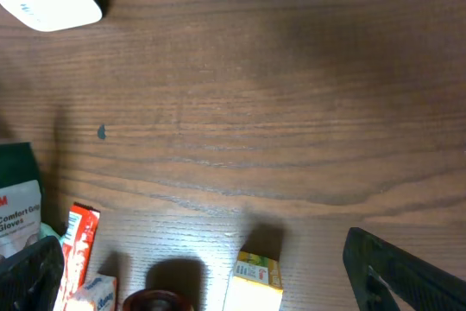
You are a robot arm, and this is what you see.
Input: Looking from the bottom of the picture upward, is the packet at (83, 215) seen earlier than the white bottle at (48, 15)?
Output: yes
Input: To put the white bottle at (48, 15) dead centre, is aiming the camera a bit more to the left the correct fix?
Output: yes
